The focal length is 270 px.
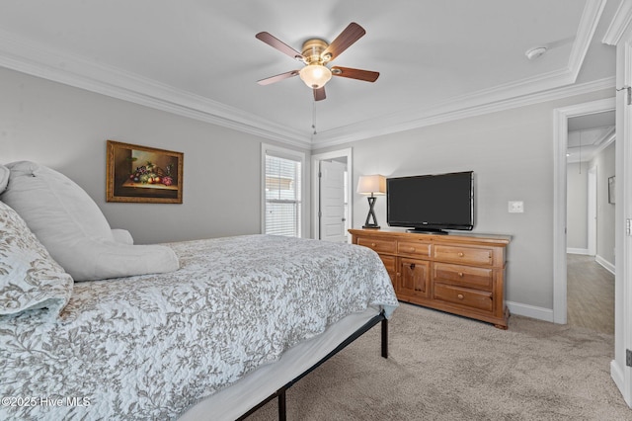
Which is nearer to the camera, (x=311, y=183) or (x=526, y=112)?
(x=526, y=112)

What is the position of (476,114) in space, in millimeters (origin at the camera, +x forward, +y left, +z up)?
(3396, -1984, 1190)

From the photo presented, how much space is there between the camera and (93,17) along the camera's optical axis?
1.98 m

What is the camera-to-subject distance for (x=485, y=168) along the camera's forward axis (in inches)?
131

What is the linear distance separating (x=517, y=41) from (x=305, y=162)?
339 centimetres

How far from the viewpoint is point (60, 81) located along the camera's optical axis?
251cm

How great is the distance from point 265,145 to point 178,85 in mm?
1517

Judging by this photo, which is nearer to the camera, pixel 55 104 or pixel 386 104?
pixel 55 104

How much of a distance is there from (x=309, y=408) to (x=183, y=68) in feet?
10.0

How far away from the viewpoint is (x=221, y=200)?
3.78 m

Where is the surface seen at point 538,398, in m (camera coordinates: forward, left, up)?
(1.74, -1.41, -1.19)

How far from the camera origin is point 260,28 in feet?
6.84

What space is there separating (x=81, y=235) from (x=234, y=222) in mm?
2825

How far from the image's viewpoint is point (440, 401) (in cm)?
172

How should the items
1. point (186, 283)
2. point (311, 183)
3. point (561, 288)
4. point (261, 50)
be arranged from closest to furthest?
point (186, 283), point (261, 50), point (561, 288), point (311, 183)

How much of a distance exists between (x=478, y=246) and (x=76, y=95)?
4265mm

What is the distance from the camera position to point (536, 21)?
2.00 m

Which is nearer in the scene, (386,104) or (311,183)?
(386,104)

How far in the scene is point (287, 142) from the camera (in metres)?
4.70

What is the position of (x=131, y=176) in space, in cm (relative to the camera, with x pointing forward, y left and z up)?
(294, 197, 36)

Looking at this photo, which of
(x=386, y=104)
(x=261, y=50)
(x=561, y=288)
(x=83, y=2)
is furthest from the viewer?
(x=386, y=104)

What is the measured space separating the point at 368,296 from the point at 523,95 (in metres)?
2.85

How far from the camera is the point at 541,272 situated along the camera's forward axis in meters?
2.99
